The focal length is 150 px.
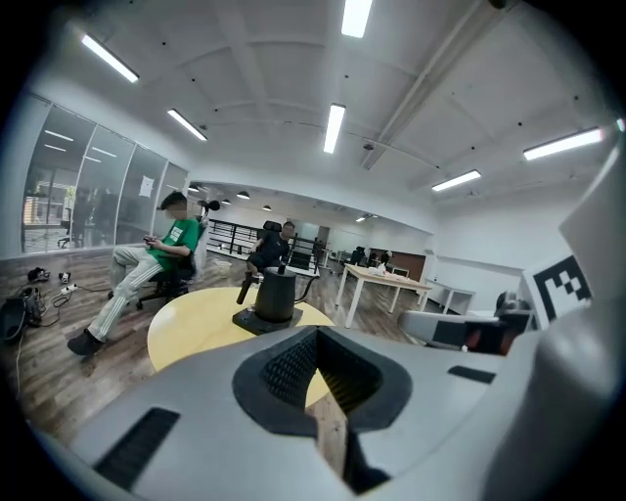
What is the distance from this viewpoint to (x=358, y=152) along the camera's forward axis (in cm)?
327.1

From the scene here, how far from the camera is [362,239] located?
569.5 centimetres

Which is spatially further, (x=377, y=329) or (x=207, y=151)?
(x=207, y=151)

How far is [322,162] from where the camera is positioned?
376.6 cm

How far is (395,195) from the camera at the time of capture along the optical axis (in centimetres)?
391.3

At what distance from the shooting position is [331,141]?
2.29m

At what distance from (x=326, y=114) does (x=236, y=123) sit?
238.1 centimetres

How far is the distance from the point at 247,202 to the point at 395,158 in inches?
196.54

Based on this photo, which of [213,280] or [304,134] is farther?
[304,134]

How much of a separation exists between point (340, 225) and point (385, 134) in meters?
3.51

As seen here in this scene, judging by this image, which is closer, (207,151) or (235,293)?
(235,293)

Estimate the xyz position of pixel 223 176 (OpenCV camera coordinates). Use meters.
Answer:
(-2.737, -2.245, 3.767)

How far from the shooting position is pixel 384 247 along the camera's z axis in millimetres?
5675

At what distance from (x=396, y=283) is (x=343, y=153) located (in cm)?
347.0

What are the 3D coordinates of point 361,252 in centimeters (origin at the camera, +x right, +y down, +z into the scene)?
(154.0, 6.5, 471.3)

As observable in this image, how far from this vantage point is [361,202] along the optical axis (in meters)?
3.92

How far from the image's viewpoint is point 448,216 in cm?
356.4

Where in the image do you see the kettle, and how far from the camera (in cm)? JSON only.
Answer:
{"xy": [275, 294], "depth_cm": 43.8}
